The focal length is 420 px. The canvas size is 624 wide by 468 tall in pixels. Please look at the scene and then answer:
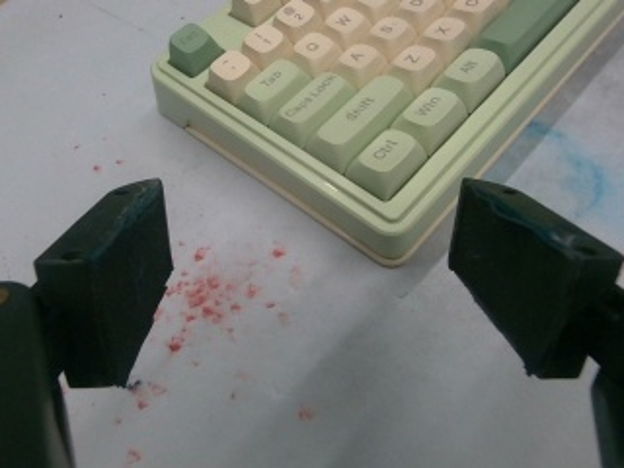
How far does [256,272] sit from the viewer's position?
0.158 m

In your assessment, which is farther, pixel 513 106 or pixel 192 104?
pixel 192 104

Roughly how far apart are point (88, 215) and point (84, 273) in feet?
0.072

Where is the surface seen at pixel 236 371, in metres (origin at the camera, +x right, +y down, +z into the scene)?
(-0.025, 0.046, 0.140)

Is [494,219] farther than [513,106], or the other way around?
[513,106]

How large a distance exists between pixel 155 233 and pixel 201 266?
6.5 centimetres

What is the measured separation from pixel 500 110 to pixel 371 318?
8.5cm

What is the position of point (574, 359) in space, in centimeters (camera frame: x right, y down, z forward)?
(4.9, 2.4, 8.2)

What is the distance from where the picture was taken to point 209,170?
0.189 meters

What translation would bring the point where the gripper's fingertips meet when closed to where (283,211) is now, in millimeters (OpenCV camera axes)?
(-10, -5, 62)

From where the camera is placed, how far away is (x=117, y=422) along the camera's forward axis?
0.449 feet

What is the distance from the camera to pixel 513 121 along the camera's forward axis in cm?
15.6

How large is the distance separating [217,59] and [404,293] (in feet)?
0.386

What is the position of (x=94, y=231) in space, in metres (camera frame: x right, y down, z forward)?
(-0.042, -0.001, 0.080)

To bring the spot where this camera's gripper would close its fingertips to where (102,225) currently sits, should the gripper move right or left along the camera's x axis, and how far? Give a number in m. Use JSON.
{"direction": "left", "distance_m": 0.041}

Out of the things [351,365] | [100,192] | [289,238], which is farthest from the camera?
[100,192]

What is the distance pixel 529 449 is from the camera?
0.116 meters

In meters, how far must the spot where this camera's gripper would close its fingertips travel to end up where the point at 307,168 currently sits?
0.046

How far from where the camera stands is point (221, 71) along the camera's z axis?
16.7cm

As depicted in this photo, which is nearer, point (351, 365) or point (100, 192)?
point (351, 365)

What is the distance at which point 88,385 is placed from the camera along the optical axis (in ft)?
0.251

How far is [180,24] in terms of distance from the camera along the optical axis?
0.256 metres

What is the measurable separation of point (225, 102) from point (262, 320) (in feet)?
0.288

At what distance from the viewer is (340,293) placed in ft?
0.486

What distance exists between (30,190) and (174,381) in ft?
0.439

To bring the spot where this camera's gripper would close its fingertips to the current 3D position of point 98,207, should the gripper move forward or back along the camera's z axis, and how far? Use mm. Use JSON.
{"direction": "back", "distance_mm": 18}

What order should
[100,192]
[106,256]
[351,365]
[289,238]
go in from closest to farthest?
[106,256] < [351,365] < [289,238] < [100,192]
